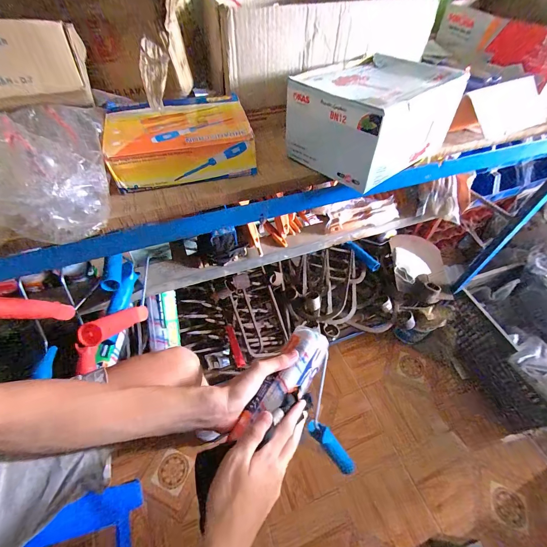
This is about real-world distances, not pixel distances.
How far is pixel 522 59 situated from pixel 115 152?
2.394ft

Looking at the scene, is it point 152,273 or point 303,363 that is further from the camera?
point 152,273

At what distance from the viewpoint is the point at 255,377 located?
1.285ft

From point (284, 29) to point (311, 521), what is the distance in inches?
40.94

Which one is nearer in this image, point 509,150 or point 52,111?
point 52,111

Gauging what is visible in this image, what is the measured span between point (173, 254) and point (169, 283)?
6.2 cm

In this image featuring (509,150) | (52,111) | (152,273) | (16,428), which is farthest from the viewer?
(152,273)

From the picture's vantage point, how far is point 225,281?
82.7 cm

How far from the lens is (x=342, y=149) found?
0.365m

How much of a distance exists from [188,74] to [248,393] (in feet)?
1.522

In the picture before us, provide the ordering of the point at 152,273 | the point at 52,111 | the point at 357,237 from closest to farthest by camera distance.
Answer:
the point at 52,111
the point at 152,273
the point at 357,237

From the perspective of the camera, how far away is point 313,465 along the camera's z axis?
81.6cm

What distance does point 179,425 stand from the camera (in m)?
0.362

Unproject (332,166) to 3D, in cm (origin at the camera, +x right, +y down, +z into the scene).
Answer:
(7.9, -14.4, 39.0)

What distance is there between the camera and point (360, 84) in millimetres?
395

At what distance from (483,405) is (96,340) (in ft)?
3.501

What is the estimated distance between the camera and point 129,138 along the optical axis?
35.9 cm

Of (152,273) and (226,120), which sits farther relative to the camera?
(152,273)

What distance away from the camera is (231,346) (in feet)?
2.644

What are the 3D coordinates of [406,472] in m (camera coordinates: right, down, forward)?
(0.375, 0.562, 0.816)

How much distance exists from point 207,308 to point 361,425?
0.588 metres

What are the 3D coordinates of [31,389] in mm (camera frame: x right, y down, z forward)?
(-274, 131, 328)

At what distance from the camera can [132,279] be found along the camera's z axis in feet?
1.847
